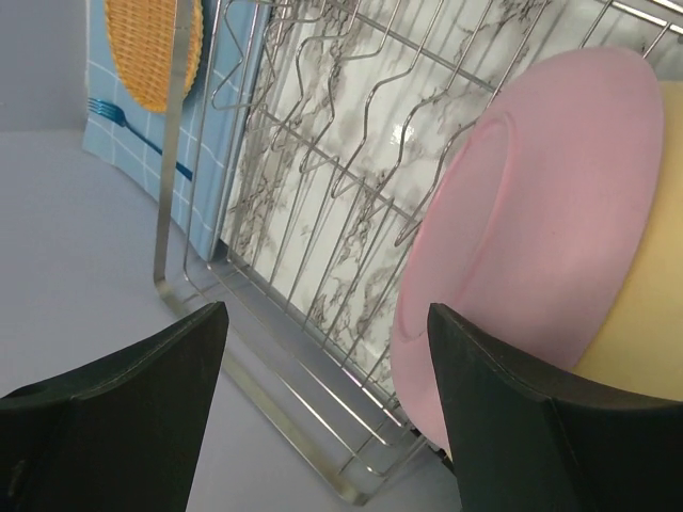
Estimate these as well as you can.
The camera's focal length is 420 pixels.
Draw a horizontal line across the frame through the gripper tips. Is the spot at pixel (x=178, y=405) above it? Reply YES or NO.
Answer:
NO
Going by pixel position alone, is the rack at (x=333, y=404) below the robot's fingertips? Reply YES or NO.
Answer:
YES
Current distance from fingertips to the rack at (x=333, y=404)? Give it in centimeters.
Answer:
29.9 centimeters
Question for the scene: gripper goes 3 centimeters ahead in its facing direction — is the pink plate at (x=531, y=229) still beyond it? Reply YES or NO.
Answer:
NO
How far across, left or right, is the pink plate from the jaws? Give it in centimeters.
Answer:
right 6.6 centimeters
